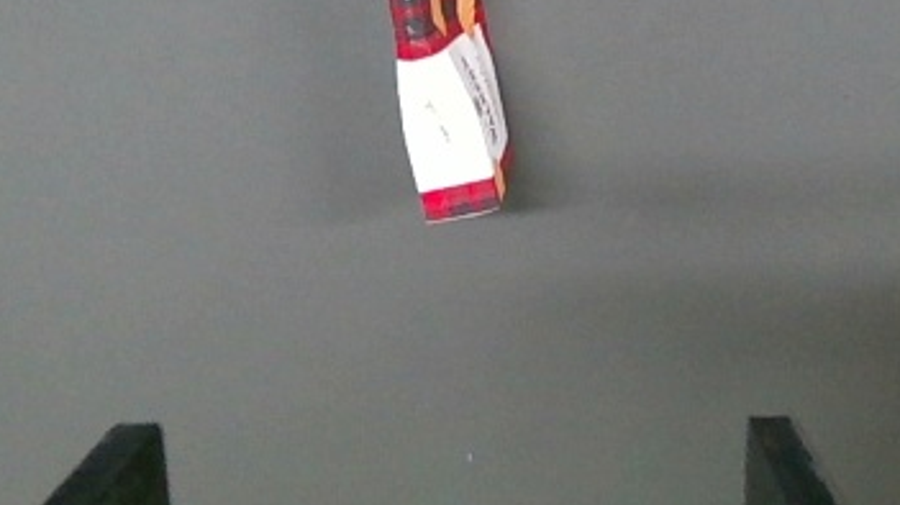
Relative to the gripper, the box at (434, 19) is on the left.
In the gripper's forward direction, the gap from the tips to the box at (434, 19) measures 37 centimetres.
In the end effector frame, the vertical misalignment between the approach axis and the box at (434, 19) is 4 centimetres up.
